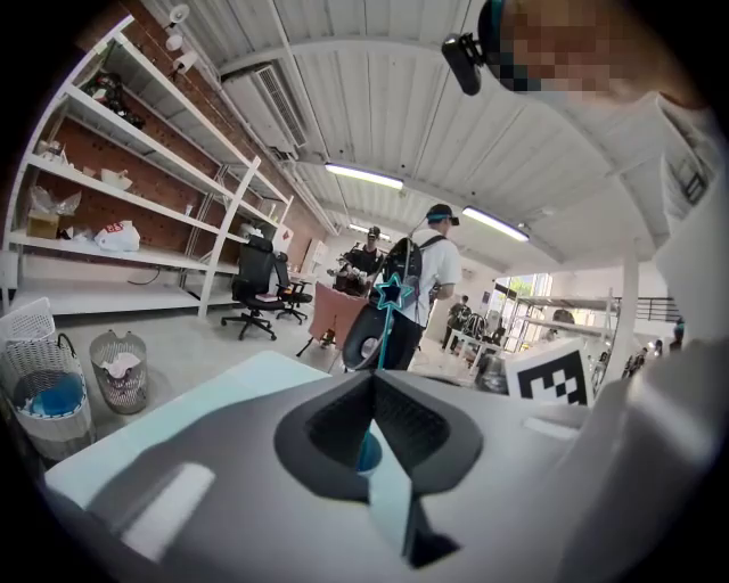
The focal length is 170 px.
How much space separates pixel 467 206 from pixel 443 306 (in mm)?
3505

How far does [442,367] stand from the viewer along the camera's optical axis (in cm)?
299.1

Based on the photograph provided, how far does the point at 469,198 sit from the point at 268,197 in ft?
10.923

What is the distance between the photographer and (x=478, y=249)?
394.3 cm

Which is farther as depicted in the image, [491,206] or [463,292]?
[463,292]

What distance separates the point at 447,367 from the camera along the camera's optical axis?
308.5 centimetres

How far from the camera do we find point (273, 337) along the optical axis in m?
1.845

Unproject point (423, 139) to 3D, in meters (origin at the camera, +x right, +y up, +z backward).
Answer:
(0.677, 1.823, -1.637)

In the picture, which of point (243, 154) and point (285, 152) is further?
point (285, 152)

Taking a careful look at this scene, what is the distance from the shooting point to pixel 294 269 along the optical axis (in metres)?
4.474

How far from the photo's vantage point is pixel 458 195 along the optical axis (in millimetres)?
2400

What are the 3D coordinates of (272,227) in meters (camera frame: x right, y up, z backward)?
(-1.526, 1.017, -2.499)

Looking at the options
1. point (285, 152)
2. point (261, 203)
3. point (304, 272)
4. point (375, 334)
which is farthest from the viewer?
point (304, 272)

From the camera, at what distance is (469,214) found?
7.332ft

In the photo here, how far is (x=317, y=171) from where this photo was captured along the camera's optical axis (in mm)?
3028

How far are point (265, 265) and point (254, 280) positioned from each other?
0.277 metres

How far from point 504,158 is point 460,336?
8.650 feet
